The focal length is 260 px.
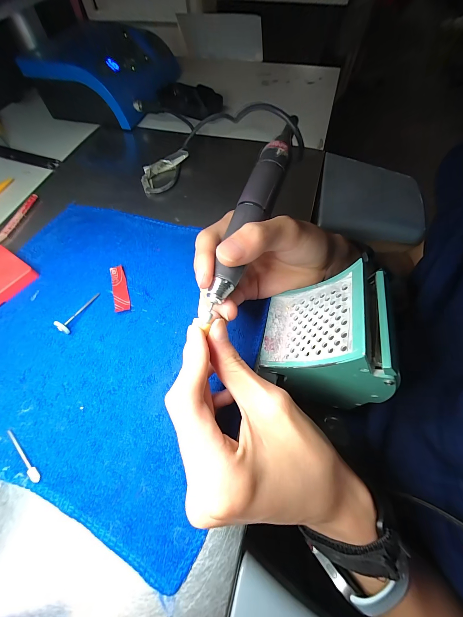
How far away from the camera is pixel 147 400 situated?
205mm

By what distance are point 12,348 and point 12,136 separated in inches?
17.18

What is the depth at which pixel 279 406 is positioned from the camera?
14.6 cm

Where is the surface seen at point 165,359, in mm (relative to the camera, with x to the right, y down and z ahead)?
(-57, 44, 221)

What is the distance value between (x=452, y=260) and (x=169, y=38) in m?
0.882

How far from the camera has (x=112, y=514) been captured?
0.556 ft

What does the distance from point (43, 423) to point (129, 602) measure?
5.06 inches

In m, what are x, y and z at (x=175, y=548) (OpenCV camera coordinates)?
(-0.036, 0.152, 0.162)

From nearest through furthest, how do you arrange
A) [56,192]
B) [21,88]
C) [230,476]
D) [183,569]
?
[230,476]
[183,569]
[56,192]
[21,88]

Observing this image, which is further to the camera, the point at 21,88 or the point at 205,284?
the point at 21,88

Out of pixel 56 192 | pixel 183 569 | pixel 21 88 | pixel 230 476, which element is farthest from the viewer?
pixel 21 88

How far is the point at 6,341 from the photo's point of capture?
0.757ft

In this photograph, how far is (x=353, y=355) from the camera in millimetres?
158

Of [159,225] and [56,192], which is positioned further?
[56,192]

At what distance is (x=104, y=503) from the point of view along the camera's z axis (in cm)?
17.2

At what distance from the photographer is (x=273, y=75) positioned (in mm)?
489

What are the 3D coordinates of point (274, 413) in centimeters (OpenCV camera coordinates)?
(2.4, 6.0, 14.6)

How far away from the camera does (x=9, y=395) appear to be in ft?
0.681

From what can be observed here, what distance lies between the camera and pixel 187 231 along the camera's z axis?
29.0cm

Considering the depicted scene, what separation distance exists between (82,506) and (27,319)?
170 millimetres

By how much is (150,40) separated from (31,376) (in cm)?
54.1

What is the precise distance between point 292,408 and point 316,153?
0.373 m
